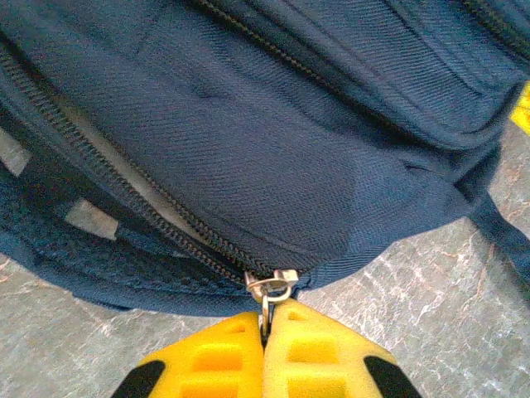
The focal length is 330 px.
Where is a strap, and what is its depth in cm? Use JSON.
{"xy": [498, 230], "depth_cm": 21.1}
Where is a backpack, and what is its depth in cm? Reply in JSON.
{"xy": [258, 138], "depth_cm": 9.0}
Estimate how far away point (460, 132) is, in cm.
10.9
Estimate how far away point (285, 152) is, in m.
0.09
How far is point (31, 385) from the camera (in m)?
0.14
